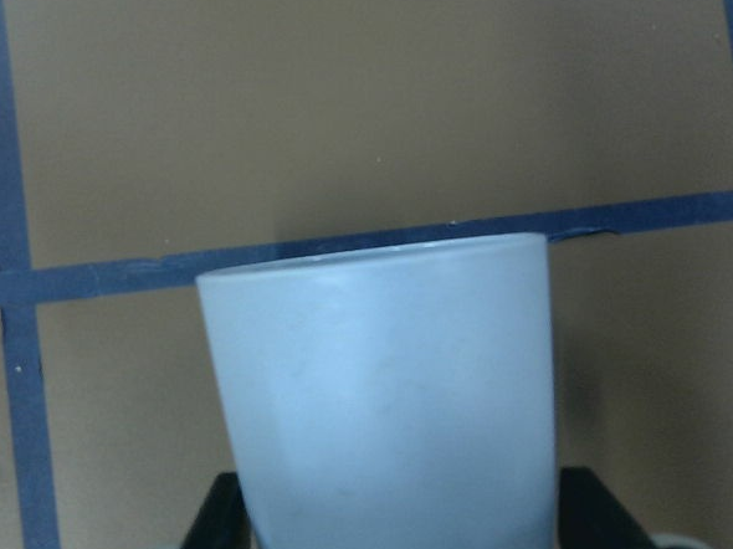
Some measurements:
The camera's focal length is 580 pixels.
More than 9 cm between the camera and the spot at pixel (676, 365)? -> yes
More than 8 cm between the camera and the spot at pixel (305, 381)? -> yes
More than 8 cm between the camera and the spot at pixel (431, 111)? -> yes
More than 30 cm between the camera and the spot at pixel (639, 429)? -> no
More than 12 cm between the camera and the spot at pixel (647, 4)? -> yes
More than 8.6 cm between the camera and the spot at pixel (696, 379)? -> yes
